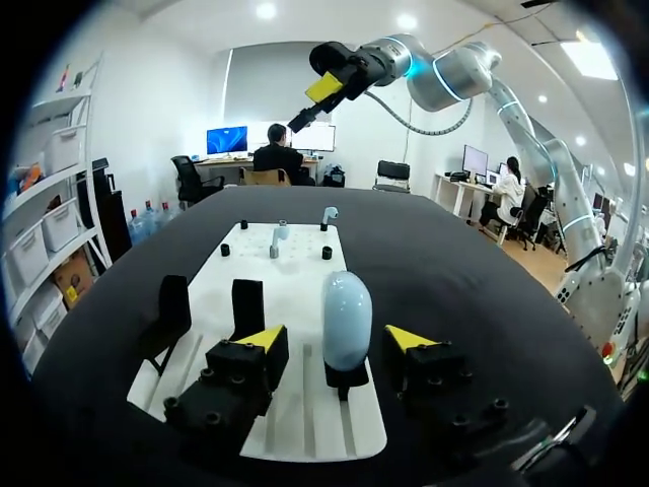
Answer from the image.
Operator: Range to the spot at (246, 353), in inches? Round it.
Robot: 3 inches
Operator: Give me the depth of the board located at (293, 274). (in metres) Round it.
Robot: 0.21 metres
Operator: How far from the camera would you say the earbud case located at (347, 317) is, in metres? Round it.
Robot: 0.09 metres
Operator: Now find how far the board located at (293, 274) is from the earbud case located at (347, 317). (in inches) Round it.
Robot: 5 inches
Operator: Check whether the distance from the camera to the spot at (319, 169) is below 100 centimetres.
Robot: No
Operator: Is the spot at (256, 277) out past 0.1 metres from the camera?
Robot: Yes
